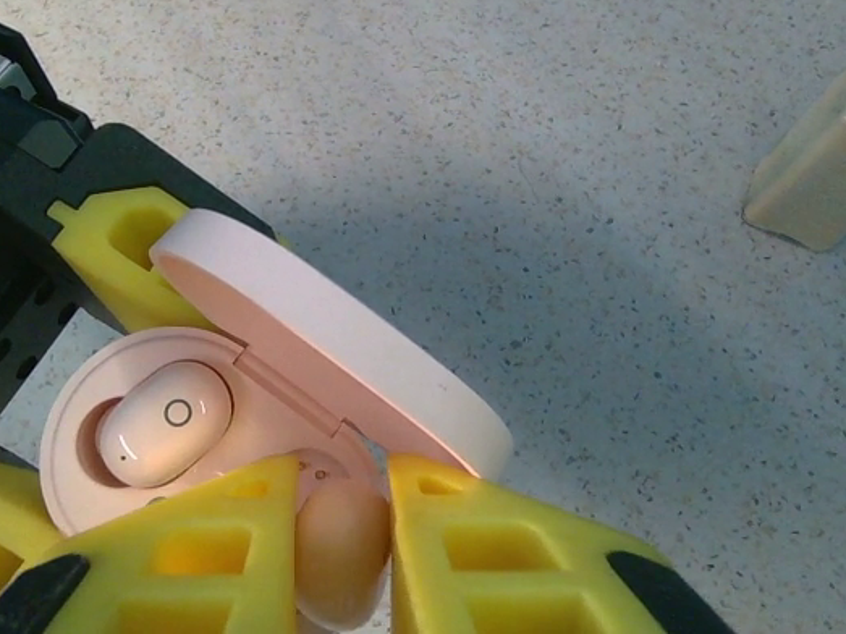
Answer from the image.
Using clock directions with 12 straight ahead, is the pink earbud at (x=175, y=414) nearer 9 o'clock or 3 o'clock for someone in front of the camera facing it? 3 o'clock
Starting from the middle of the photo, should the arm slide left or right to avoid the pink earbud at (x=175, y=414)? right
